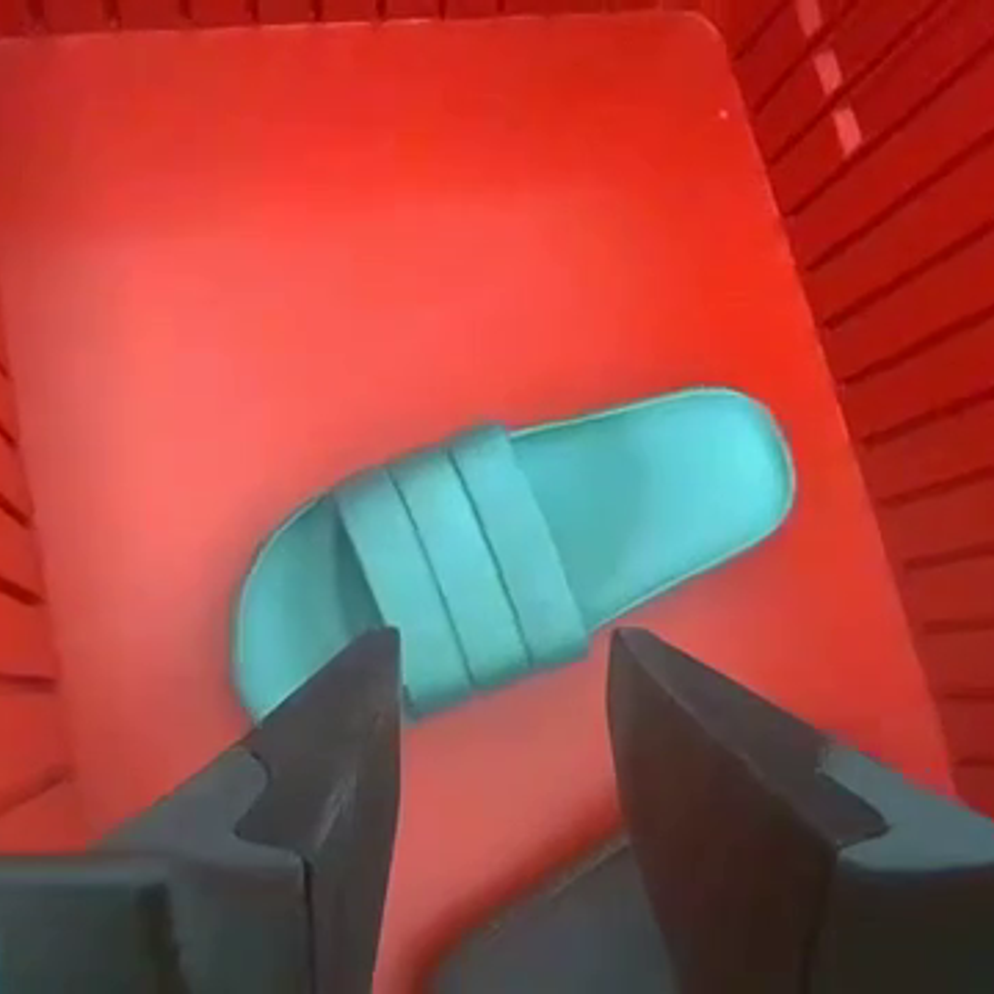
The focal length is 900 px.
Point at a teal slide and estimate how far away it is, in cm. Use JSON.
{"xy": [503, 539], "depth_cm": 34.4}
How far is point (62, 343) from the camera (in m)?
0.378
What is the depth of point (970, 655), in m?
0.408
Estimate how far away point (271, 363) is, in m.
0.396
